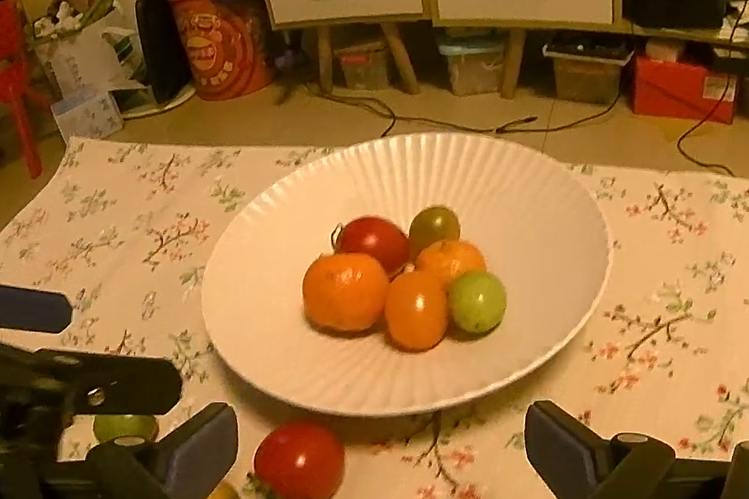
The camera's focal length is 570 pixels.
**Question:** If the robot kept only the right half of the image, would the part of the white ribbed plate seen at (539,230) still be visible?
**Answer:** Yes.

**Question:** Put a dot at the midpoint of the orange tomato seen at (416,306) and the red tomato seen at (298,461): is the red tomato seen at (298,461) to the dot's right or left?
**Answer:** Left.

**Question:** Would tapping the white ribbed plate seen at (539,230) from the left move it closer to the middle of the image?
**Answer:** No.

